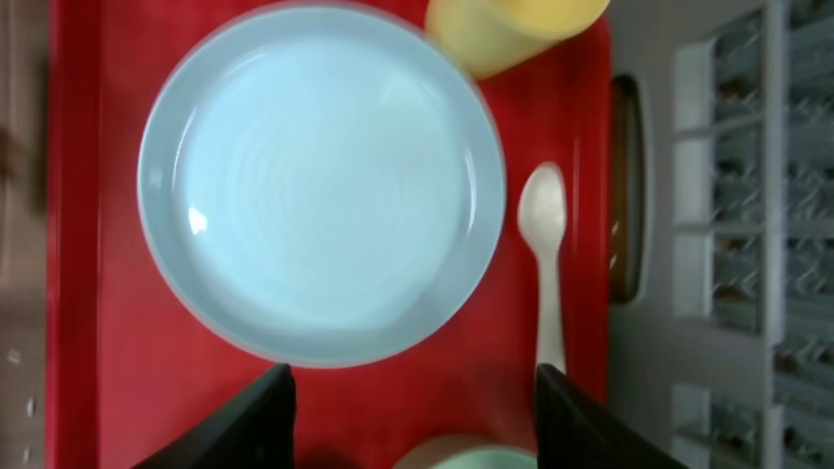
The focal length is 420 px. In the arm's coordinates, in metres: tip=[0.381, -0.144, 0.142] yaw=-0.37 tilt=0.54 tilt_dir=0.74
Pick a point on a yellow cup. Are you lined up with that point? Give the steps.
Yellow cup: pixel (490, 33)
Going straight down, the gripper lands at: (349, 301)
Error right in the image ≈ 0.055 m
Error up in the image ≈ 0.127 m
Image right, in the arm's axes = (cos(yaw), sin(yaw)) = (cos(-0.37), sin(-0.37)) = (0.932, -0.362)
Image up, in the arm's axes = (-sin(yaw), cos(yaw)) = (0.362, 0.932)
Move = error right × image right + error up × image up = 0.055 × (0.932, -0.362) + 0.127 × (0.362, 0.932) = (0.097, 0.098) m
New position = tip + move = (0.381, -0.144) + (0.097, 0.098) = (0.478, -0.046) m
Distance to move = √(0.097² + 0.098²) = 0.138 m
Lined up (within 0.02 m)? 0.138 ≥ 0.02, so no
